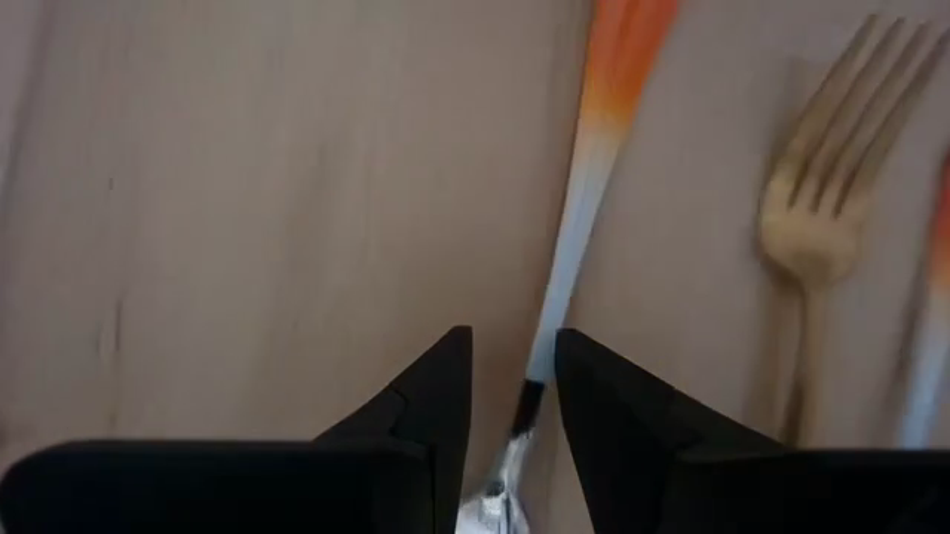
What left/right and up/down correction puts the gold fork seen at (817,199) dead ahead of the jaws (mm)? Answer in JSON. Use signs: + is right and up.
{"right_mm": 77, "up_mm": 31}
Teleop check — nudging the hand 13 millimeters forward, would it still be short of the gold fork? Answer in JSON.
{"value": true}
